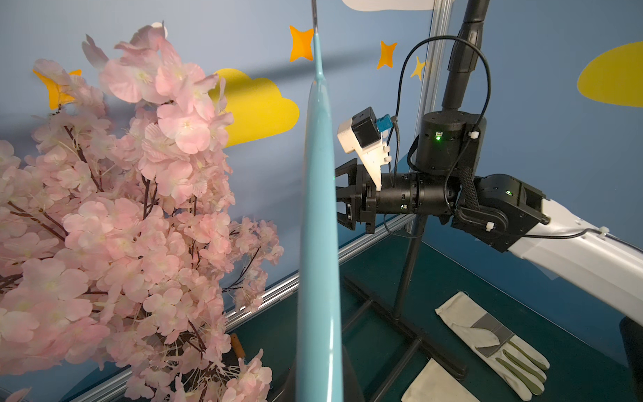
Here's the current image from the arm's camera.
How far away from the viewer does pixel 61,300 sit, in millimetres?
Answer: about 188 mm
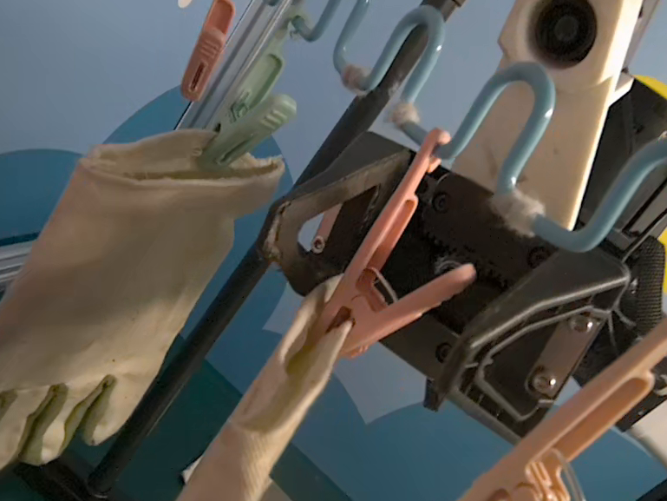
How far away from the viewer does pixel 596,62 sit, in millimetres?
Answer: about 224 mm
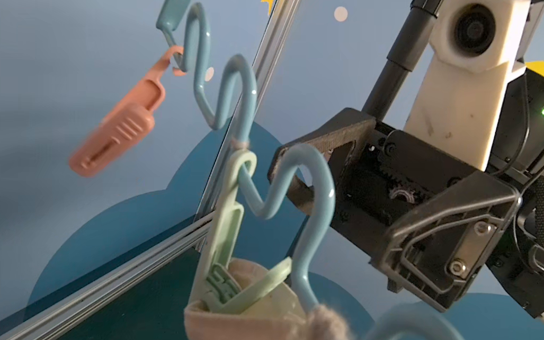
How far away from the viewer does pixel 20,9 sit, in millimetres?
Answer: about 305 mm
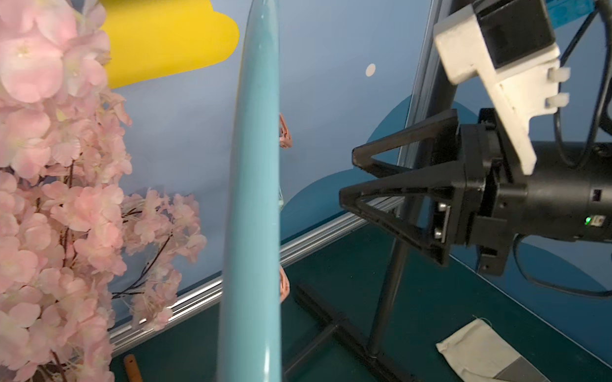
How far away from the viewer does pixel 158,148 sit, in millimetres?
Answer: about 475 mm
